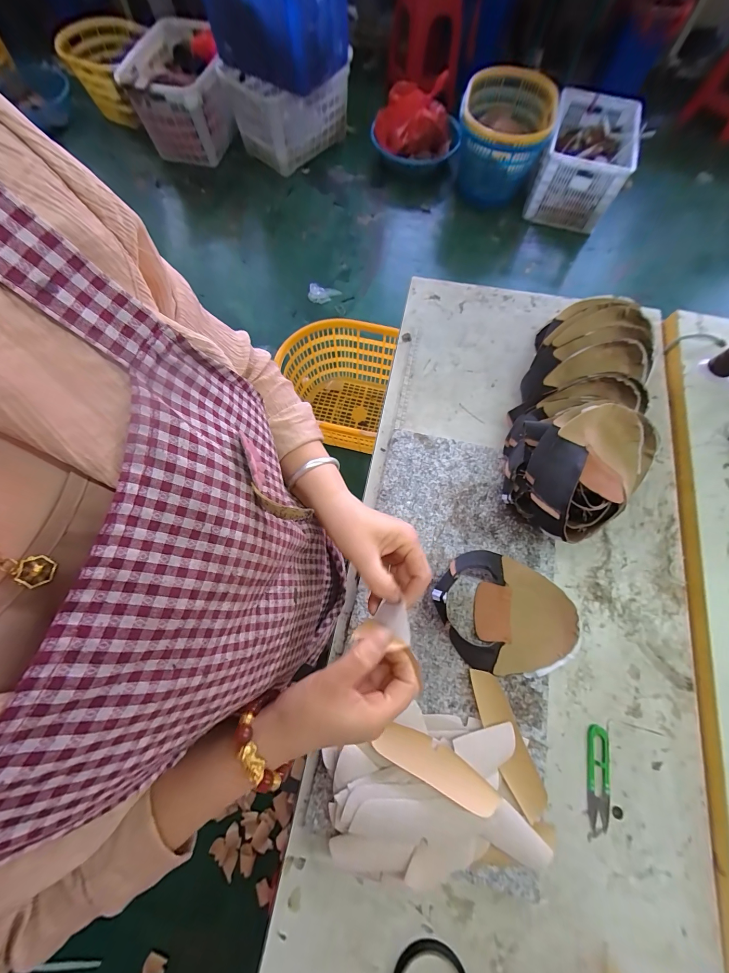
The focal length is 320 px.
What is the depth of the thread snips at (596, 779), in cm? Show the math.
Opposite edges: (598, 725), (597, 835)
Real size ~ 15.1 cm
Apparent size = sqrt((598 - 597)**2 + (835 - 725)**2) = 110 px
Depth = focal length * real size / apparent size = 320 * 15.1 / 110 = 43.9 cm
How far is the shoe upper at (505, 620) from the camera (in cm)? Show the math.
Opposite edges: (437, 613), (577, 613)
Real size ~ 20.5 cm
Apparent size = 577 - 437 = 140 px
Depth = focal length * real size / apparent size = 320 * 20.5 / 140 = 46.9 cm
